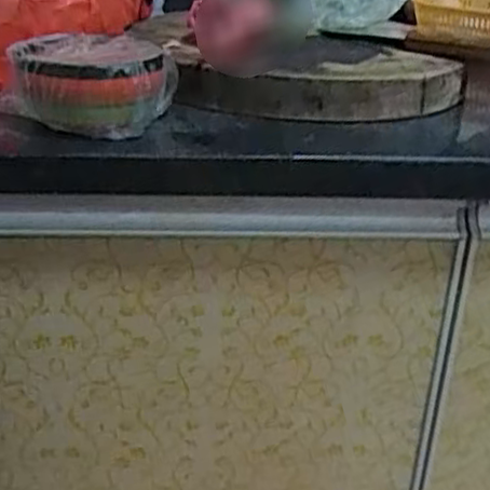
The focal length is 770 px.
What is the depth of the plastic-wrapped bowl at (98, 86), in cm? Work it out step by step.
Endpoints: (6, 53), (177, 85)
Physical size: about 13.7 cm
Apparent size = sqrt((177 - 6)^2 + (85 - 53)^2) = 174 px
Depth = focal length * physical size / apparent size = 770 * 13.7 / 174 = 60.6 cm
